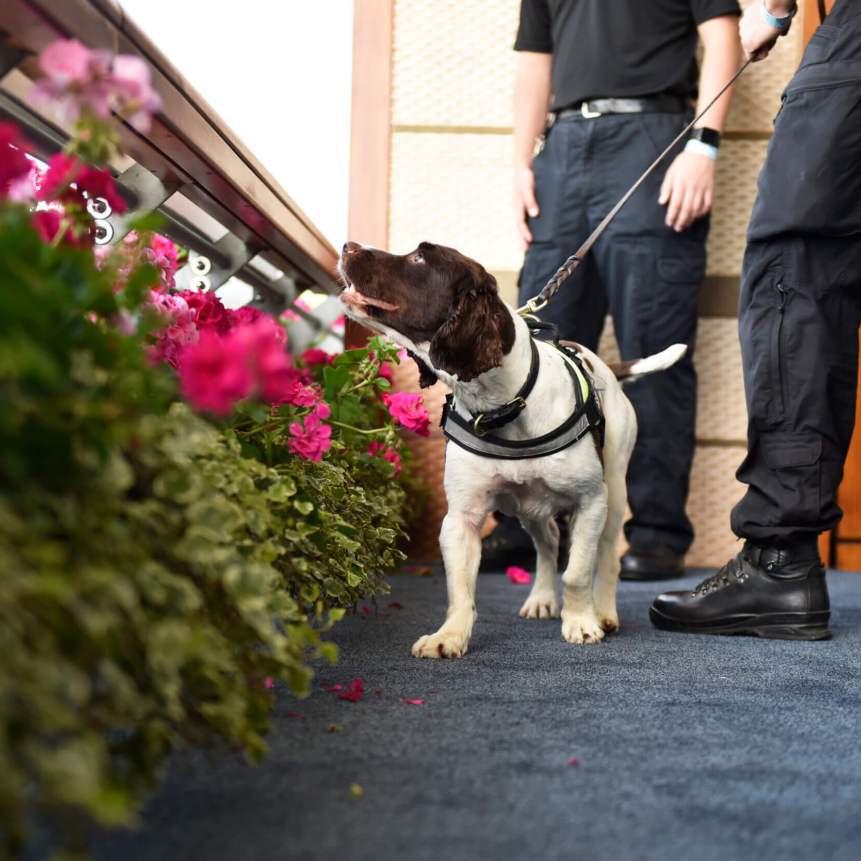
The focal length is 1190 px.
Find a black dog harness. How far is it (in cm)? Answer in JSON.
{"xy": [515, 407], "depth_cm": 190.5}
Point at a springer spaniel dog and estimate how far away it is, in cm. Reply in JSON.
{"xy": [487, 385], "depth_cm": 191.5}
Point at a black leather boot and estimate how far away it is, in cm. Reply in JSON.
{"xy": [755, 596], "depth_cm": 204.1}
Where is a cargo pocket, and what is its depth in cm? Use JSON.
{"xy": [821, 152], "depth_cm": 191.3}
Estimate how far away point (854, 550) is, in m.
3.211
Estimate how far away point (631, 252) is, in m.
2.848
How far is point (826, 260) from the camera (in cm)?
196.1
